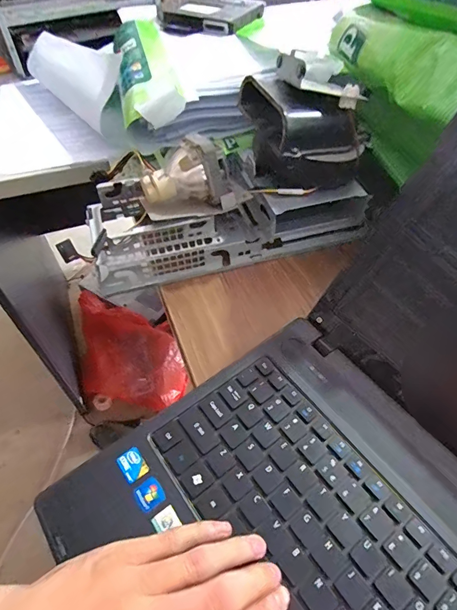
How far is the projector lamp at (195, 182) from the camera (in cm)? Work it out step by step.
Edges: (142, 189), (247, 189)
Physical size ≈ 10.6 cm
Size in pixels = 247 − 142 = 105 px
Focal length ≈ 380 px
Distance from the camera = focal length × physical size ÷ size in pixels = 380 × 10.6 ÷ 105 = 38.4 cm
